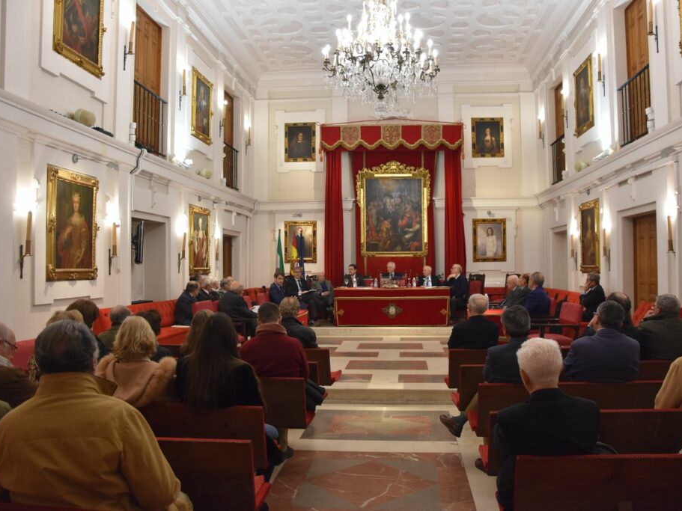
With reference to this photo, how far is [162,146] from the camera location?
33.9ft

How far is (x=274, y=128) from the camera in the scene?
51.7 feet

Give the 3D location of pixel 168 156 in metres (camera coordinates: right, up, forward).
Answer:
(-3.14, 1.80, 10.31)

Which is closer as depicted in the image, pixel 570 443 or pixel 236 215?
pixel 570 443

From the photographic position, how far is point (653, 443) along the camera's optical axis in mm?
2965

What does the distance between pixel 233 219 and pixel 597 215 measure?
8188 millimetres

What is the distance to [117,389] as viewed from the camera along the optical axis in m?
3.17

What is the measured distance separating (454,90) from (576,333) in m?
8.92

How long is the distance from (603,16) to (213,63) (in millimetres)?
7993

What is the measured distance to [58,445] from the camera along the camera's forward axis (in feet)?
6.12

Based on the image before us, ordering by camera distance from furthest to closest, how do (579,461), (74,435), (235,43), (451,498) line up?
(235,43), (451,498), (579,461), (74,435)

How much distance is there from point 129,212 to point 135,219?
130 centimetres

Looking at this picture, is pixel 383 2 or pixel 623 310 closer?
pixel 623 310

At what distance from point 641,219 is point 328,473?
25.0 feet

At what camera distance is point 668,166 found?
302 inches

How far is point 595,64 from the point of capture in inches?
413

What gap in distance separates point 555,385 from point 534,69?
13.8m

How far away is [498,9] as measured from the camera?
472 inches

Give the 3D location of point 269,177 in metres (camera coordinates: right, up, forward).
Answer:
(-2.01, 2.17, 15.80)

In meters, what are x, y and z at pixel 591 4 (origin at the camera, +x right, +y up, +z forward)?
(4.69, 4.71, 10.50)

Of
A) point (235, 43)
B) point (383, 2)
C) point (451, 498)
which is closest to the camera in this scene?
point (451, 498)

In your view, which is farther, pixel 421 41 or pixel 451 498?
pixel 421 41

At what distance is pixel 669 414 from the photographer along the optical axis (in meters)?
2.94
